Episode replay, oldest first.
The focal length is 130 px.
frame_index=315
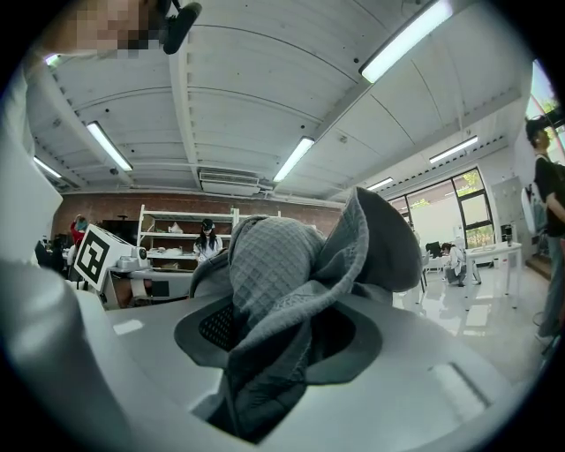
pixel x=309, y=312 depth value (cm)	6
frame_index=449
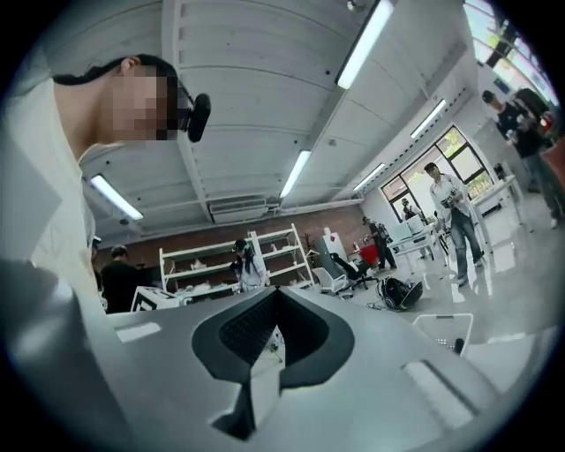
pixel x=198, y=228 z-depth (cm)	314
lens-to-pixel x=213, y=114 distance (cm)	126
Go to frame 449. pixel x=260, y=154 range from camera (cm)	212
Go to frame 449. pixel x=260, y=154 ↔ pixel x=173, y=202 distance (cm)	209
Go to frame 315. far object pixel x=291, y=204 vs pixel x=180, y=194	pixel x=291, y=204
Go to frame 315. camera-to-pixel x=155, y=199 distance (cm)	266
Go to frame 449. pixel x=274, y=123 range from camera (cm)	165
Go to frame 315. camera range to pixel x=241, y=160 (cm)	254
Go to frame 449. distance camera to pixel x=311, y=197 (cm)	429
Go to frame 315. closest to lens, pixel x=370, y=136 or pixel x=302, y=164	pixel x=370, y=136
